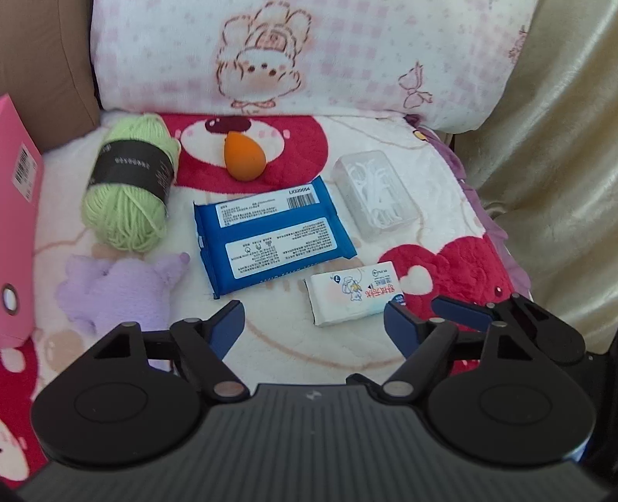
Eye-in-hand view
1. Leave the leftmost of the two items and take the other. Which one gets taken, the white wet-wipe packet seen at (355, 293) or the blue wipes pack? Format: JSON
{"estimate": "the white wet-wipe packet"}
2. If the blue wipes pack were slid straight toward the white wet-wipe packet seen at (355, 293), would it move left or right across the image? Format: JSON
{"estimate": "right"}
